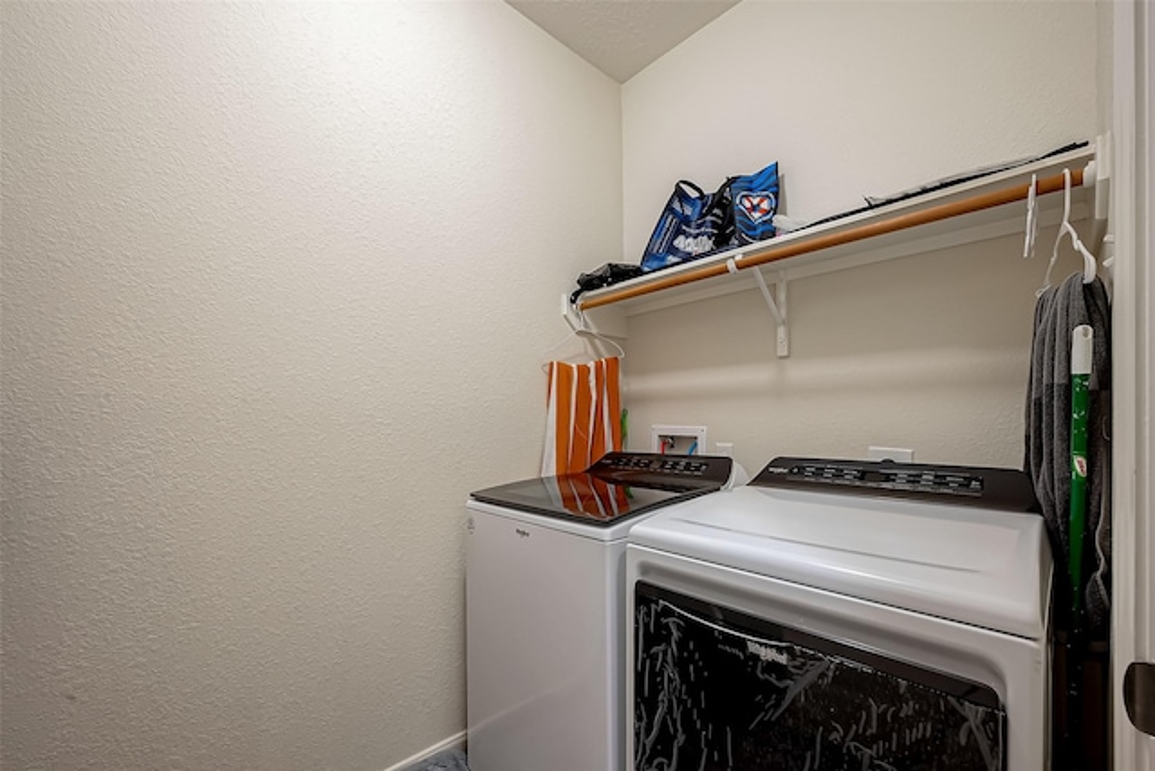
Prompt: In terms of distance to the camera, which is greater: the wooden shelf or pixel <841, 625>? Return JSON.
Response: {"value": "wooden shelf"}

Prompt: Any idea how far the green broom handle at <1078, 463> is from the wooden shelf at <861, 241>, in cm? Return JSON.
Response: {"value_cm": 77}

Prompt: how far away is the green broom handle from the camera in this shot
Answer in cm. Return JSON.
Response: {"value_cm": 102}

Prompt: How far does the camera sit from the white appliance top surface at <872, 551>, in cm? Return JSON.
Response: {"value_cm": 100}

